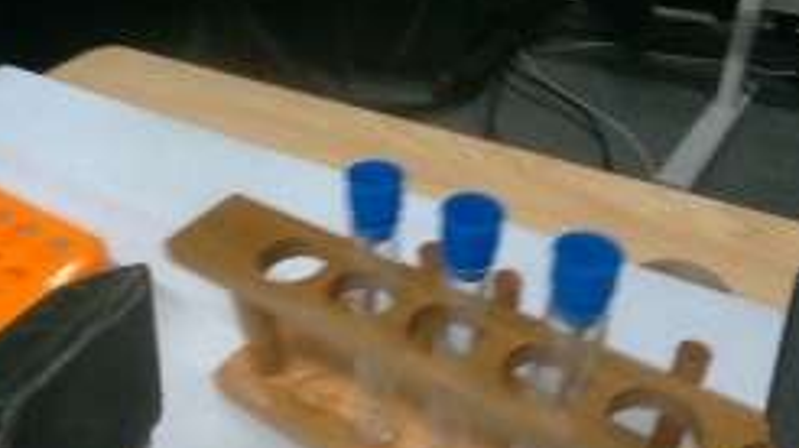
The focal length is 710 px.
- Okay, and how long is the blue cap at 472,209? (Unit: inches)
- Physically, the blue cap at 472,209 is about 0.9 in in length.
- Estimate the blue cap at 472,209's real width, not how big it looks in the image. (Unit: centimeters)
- To fit around the blue cap at 472,209, the fingers should spread 1.3 cm.
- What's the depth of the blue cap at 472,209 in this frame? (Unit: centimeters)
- The z-distance from the camera to the blue cap at 472,209 is 17.7 cm.
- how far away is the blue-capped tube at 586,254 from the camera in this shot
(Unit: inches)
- The camera is separated from the blue-capped tube at 586,254 by 6.3 in.
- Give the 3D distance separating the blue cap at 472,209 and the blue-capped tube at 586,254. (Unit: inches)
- The Euclidean distance from the blue cap at 472,209 to the blue-capped tube at 586,254 measures 1.2 in.
